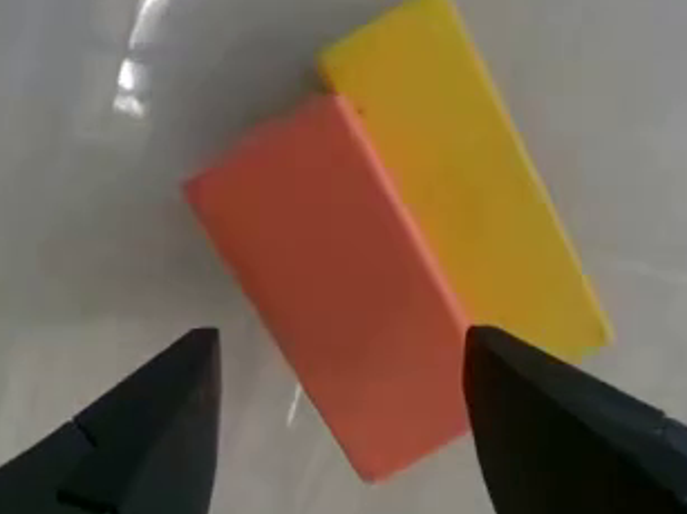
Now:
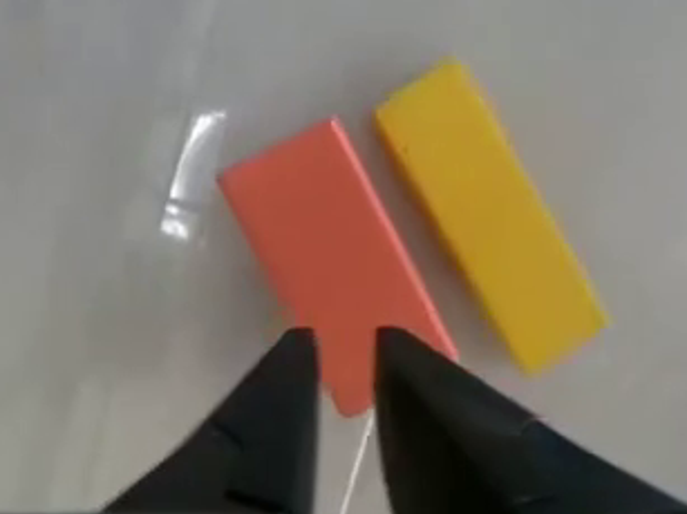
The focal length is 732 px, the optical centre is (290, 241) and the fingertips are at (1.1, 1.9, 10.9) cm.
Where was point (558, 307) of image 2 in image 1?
[557, 315]
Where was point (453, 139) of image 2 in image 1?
[431, 95]
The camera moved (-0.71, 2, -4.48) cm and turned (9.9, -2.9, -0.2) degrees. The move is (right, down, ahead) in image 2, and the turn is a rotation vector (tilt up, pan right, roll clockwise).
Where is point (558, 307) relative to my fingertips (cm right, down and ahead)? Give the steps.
In image 1: (557, 315)
Lens distortion: small
With the camera's turn undone = (557, 315) rotated by (-9.9, 2.9, 0.2) degrees = (609, 450)
Shift in y = 450 - 307 = 143 px
Pixels from centre = 450 - 241 = 209 px
Depth = (focal length * move down - pixels from centre * move ahead) / shift = (732 * 2 - 209 * (-4.48)) / 143 = (1464 - (-936.32)) / 143 = 2400.32 / 143 = 16.8 cm
Right of the camera = (x - centre x) * depth / focal length = (558 - 290) * 16.8 / 732 = 6.2 cm
Down from the camera = (y - centre y) * depth / focal length = (307 - 241) * 16.8 / 732 = 1.5 cm
Offset = (right, down, depth) - fingertips = (6.2, 1.5, 16.8) - (1.1, 1.9, 10.9) = (5.1, -0.4, 5.9) cm
Would closing now pinch that exact spot? no
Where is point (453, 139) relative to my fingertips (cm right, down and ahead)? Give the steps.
In image 1: (431, 95)
Lens distortion: small
With the camera's turn undone = (431, 95) rotated by (-9.9, 2.9, 0.2) degrees = (467, 223)
Shift in y = 223 - 139 = 84 px
Pixels from centre = 223 - 241 = -18 px
Depth = (focal length * move down - pixels from centre * move ahead) / shift = (732 * 2 - (-18) * (-4.48)) / 84 = (1464 - 80.64) / 84 = 1383.36 / 84 = 16.5 cm
Right of the camera = (x - centre x) * depth / focal length = (453 - 290) * 16.5 / 732 = 3.7 cm
Down from the camera = (y - centre y) * depth / focal length = (139 - 241) * 16.5 / 732 = -2.3 cm
Offset = (right, down, depth) - fingertips = (3.7, -2.3, 16.5) - (1.1, 1.9, 10.9) = (2.6, -4.2, 5.6) cm
Would closing now pinch that exact spot? no
